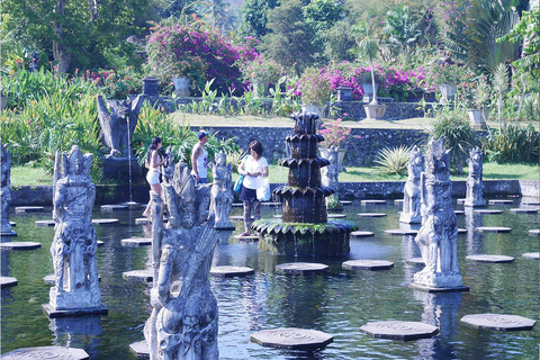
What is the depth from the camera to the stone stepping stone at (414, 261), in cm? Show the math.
Opposite edges: (405, 261), (423, 261)
Actual span across the line of sight ≈ 26.4 cm
Span in pixels = 423 - 405 = 18 px
Focal length ≈ 840 px
Distance = focal length · actual span / span in pixels = 840 · 26.4 / 18 = 1232.0 cm
